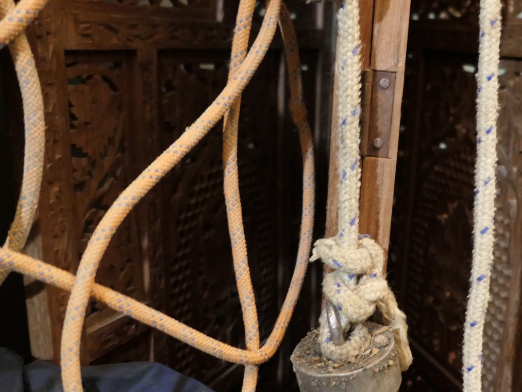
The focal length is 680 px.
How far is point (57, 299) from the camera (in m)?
0.643
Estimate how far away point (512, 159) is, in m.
0.699
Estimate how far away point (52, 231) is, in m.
0.624
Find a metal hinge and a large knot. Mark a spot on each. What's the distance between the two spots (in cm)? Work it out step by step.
Metal hinge: at (376, 111), depth: about 46.8 cm
Large knot: at (359, 295), depth: about 45.3 cm
Gap in the image plane: about 12.6 cm
Depth gap = 46.8 - 45.3 = 1.5 cm
Distance = sqrt(gap in the image plane^2 + depth gap^2) = sqrt(12.6^2 + 1.5^2) = 12.7 cm
